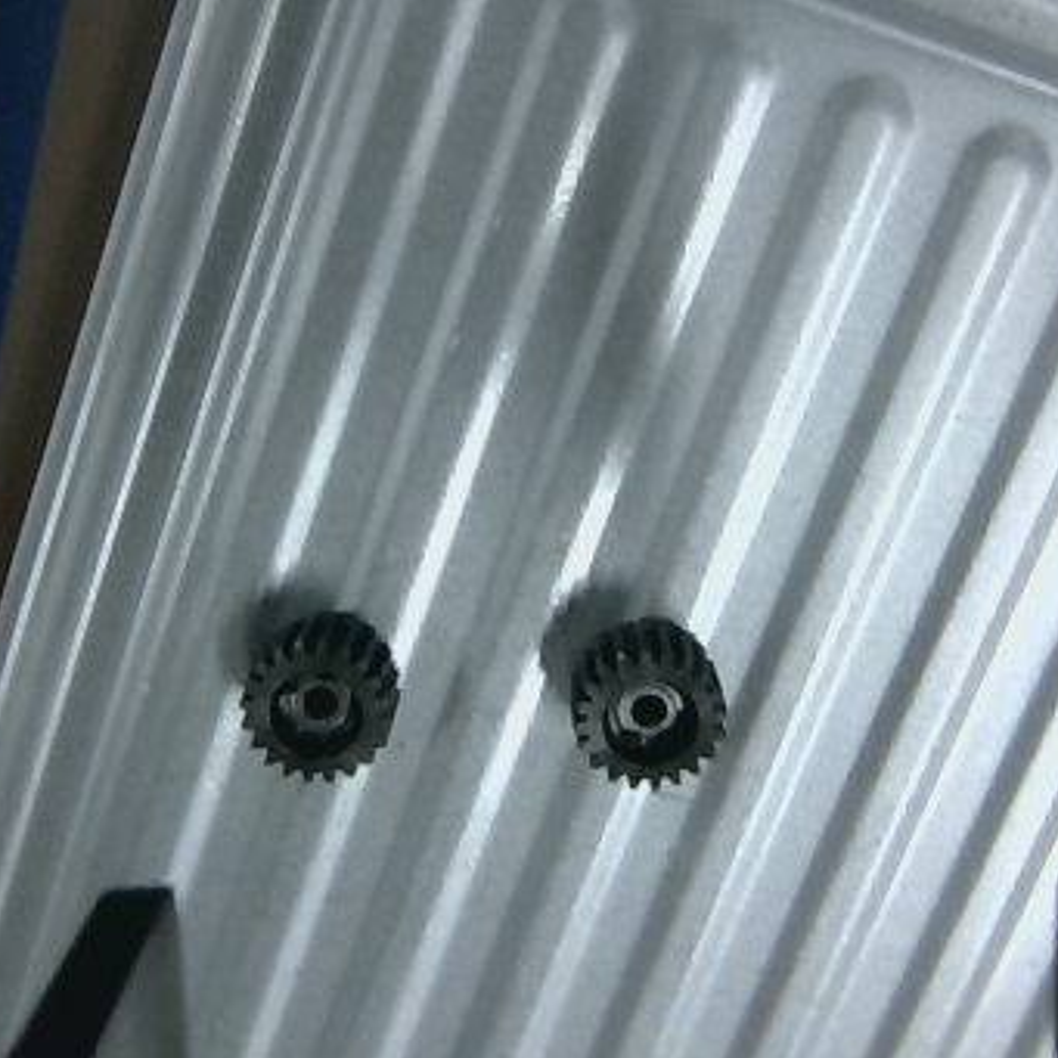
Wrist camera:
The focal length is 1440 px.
Would tapping the smaller black gear seen at (x=321, y=696) from the right move it closer to the middle of the image?
Answer: no
Taking x to grow rightward, would the offset dx = x_centre - x_object for the smaller black gear seen at (x=321, y=696) be positive or negative?
Answer: positive
